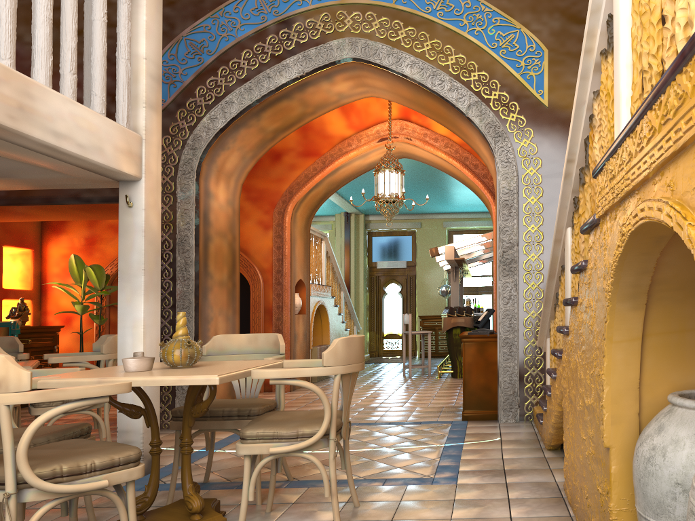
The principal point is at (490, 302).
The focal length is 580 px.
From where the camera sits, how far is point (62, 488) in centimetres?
249

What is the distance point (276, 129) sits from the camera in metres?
7.78

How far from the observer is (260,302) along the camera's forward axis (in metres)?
10.1

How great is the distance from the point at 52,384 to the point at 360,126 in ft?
25.9

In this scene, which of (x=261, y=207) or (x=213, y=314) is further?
(x=261, y=207)

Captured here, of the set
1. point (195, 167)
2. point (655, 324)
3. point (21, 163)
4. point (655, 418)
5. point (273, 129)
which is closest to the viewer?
point (655, 418)

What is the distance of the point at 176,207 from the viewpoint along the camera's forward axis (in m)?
6.96

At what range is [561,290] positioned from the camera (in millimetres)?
4850

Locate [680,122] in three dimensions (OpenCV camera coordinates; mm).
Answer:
(513, -483, 1556)

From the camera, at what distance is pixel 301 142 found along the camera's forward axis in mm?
10160

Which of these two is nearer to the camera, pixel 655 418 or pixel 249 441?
pixel 655 418

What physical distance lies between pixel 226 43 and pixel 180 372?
5.42 m

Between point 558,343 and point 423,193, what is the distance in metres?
10.6

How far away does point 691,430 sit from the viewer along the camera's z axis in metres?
2.15

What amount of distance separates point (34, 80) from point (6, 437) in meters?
2.54

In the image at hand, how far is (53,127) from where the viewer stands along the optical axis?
12.6ft

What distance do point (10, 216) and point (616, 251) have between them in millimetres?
8691

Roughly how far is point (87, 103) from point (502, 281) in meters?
4.28

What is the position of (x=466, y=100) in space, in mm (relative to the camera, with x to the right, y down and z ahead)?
(-283, -2395, 6879)

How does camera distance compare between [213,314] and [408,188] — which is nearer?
[213,314]

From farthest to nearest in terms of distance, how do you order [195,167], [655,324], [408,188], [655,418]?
[408,188], [195,167], [655,324], [655,418]

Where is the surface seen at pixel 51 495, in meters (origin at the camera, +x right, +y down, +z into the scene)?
(-1.87, 0.84, 2.50)

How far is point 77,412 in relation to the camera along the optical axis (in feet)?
16.4
